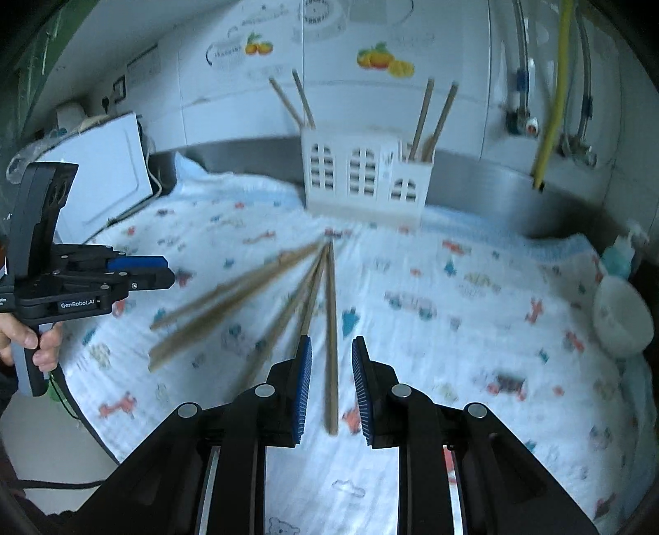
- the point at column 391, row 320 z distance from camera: 233 mm.
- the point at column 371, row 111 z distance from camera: 368 mm.
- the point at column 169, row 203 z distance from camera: 482 mm.
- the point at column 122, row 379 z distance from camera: 169 mm.
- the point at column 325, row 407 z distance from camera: 171 mm.
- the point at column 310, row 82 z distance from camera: 356 mm.
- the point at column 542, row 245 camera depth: 334 mm.
